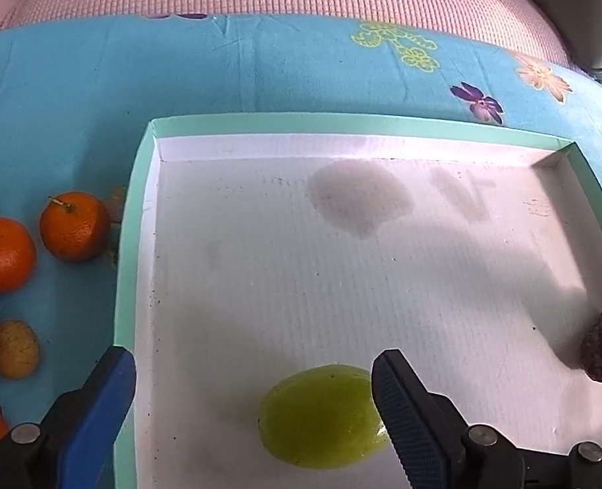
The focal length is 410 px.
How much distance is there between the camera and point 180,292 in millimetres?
179

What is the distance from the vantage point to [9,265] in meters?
0.152

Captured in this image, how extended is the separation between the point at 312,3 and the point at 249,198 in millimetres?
269

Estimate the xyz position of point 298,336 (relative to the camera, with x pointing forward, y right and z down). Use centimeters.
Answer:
(17.9, -0.1, 4.1)

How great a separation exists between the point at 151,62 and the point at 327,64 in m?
0.131

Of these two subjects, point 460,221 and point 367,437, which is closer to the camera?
point 367,437

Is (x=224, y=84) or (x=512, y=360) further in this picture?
(x=224, y=84)

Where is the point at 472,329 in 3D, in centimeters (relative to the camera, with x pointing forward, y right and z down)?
(19.4, 9.0, 4.3)

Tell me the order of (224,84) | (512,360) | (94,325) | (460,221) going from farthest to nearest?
(224,84), (460,221), (512,360), (94,325)

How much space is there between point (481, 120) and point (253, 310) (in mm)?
230

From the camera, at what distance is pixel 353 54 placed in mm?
297

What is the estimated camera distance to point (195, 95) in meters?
0.248

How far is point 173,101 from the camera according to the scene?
24.4cm

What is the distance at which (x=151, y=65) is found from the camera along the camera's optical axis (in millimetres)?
258

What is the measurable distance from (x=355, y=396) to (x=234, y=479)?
6.4 centimetres

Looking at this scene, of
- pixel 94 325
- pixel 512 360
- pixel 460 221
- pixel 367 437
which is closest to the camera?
pixel 367 437

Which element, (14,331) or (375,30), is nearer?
(14,331)

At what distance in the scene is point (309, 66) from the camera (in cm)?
27.9

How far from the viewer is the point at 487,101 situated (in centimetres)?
29.9

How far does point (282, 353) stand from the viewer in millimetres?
174

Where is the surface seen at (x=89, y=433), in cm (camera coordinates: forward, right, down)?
(7.3, -4.5, 4.2)

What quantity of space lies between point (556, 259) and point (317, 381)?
0.189 metres

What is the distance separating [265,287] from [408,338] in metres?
0.073
